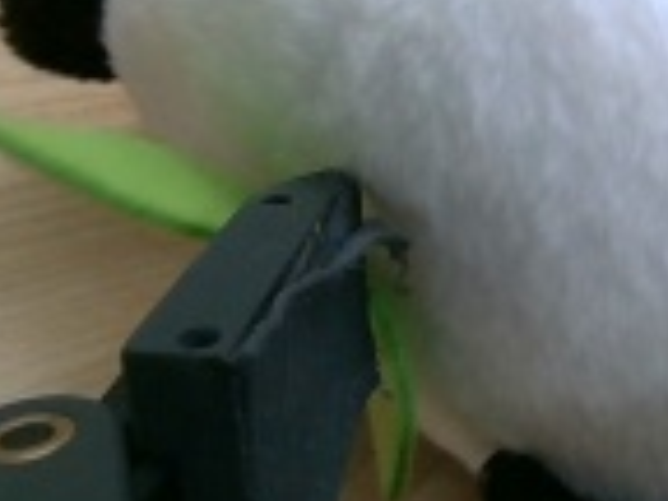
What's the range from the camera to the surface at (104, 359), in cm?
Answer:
17 centimetres
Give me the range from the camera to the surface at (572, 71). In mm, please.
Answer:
104 millimetres
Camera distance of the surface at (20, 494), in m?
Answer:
0.07 metres
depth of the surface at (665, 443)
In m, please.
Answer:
0.11 metres
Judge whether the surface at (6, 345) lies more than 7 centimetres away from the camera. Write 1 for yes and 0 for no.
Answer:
1
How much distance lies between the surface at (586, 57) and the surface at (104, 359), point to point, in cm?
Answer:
10 centimetres
